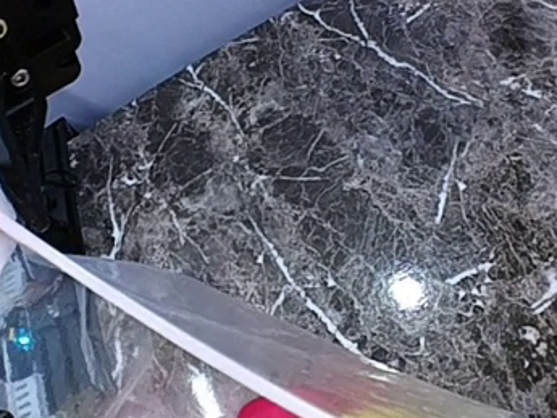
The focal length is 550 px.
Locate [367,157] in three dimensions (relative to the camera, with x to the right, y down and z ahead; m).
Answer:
(0.083, -0.048, 0.509)

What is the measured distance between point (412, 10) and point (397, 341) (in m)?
0.379

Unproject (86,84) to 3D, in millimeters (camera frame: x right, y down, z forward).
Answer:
(-254, -163, 687)

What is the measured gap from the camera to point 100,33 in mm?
643

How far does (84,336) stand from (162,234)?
0.423 ft

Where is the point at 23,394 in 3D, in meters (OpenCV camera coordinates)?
(-0.255, 0.191, 0.497)

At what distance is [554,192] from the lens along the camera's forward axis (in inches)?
16.68

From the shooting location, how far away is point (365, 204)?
485mm

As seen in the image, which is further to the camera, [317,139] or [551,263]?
[317,139]

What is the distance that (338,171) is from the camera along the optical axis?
51.3cm

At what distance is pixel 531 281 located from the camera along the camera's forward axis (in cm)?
39.6

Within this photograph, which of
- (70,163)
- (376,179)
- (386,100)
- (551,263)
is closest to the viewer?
(551,263)

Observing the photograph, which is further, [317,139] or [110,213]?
[110,213]

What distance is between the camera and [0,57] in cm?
15.9

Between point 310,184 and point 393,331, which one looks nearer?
point 393,331

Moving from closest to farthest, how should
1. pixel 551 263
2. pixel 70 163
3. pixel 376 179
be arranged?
pixel 551 263, pixel 376 179, pixel 70 163

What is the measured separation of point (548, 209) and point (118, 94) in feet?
1.817

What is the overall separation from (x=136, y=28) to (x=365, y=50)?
0.956 feet

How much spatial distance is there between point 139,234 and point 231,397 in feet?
0.688

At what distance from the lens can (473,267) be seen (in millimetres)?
420

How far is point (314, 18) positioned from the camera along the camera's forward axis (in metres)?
0.642

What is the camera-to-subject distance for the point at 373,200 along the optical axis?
48.5cm

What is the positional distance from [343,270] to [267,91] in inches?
9.51
